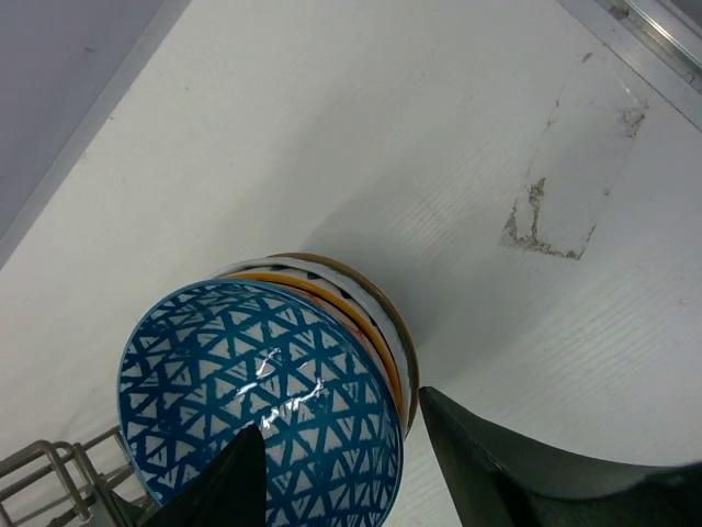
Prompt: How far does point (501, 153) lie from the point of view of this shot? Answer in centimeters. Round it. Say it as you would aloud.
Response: Twenty-two centimetres.

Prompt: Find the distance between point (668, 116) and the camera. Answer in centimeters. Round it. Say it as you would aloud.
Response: Twenty centimetres.

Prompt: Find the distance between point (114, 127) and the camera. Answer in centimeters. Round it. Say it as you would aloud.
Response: Twenty-nine centimetres.

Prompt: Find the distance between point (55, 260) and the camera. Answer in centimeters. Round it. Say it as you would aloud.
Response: Thirty-one centimetres.

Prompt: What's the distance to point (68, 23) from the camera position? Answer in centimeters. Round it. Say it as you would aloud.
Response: Twenty-seven centimetres.

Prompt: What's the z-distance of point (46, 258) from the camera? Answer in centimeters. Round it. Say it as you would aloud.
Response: Thirty-one centimetres.

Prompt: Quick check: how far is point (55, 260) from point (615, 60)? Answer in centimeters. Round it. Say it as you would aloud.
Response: Thirty-seven centimetres.

